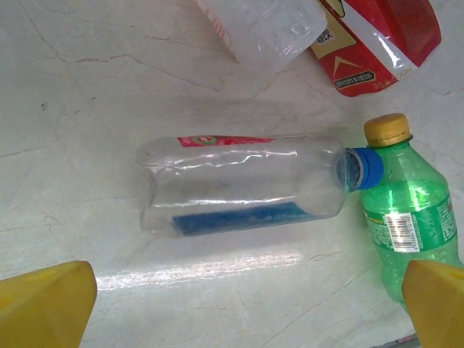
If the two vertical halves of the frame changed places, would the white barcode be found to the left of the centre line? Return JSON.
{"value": "yes"}
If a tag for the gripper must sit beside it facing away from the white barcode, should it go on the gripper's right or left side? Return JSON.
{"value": "left"}
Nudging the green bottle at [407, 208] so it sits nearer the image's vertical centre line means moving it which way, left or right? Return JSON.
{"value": "left"}
